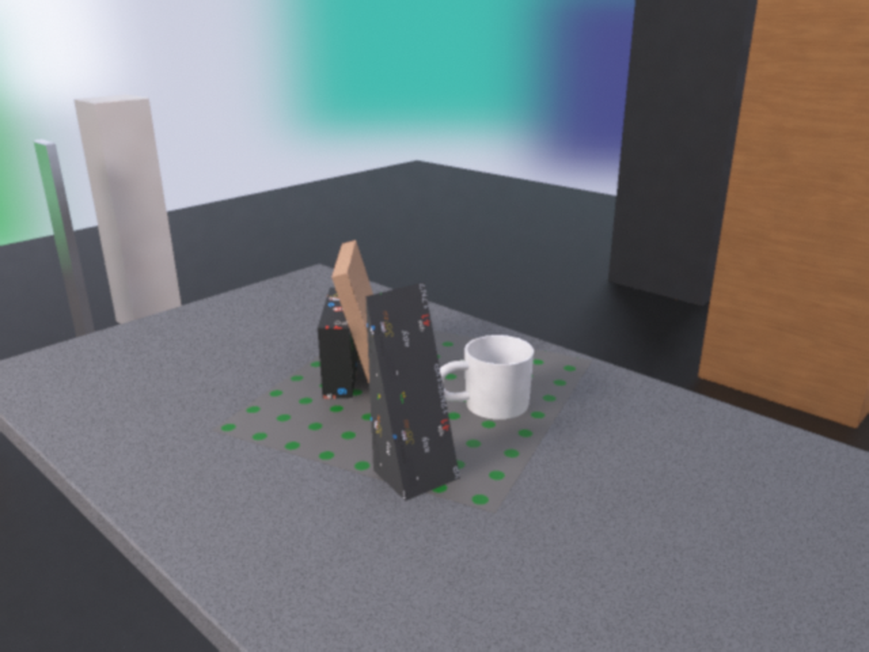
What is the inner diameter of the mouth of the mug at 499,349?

about 7 cm

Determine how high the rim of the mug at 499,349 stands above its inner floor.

about 6 cm

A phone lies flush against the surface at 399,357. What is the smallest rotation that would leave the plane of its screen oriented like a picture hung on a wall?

about 18 degrees

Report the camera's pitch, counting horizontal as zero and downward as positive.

about 24 degrees

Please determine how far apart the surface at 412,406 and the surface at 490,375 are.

about 14 cm

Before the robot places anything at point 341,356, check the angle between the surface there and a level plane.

about 90 degrees

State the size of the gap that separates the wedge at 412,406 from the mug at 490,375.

about 7 cm

